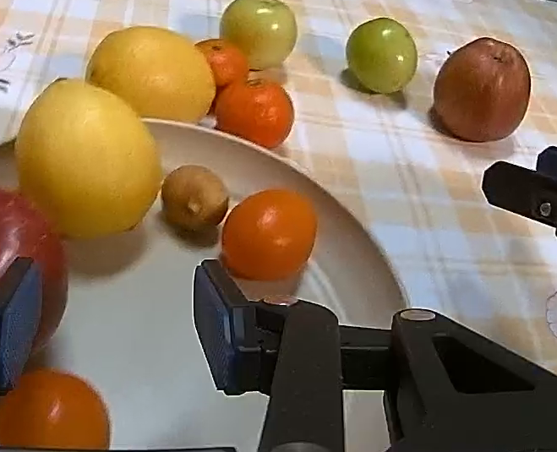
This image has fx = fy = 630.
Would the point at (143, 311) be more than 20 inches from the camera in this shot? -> No.
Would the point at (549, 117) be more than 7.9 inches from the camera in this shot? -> Yes.
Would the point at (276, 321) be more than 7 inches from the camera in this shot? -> No.
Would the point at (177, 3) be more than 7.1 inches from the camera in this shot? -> Yes.
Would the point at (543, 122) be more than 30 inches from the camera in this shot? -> No.
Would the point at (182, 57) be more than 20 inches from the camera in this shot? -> No.
